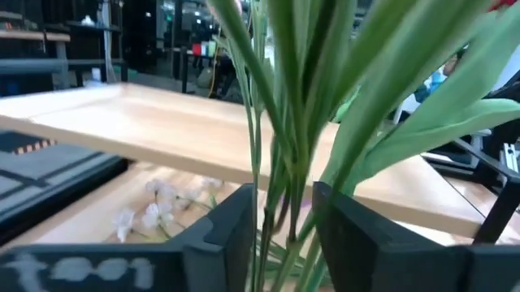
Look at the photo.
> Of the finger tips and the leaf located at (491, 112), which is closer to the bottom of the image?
The finger tips are closer to the bottom edge than the leaf located at (491, 112).
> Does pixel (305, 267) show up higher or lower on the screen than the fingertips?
In the picture, pixel (305, 267) appears lower than the fingertips.
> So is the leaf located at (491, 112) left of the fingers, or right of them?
The leaf located at (491, 112)? right.
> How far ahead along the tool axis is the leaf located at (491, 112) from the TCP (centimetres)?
Approximately 0.9 cm.
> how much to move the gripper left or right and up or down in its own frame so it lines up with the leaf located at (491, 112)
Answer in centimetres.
You'd move 8.4 cm right and 3.3 cm up.
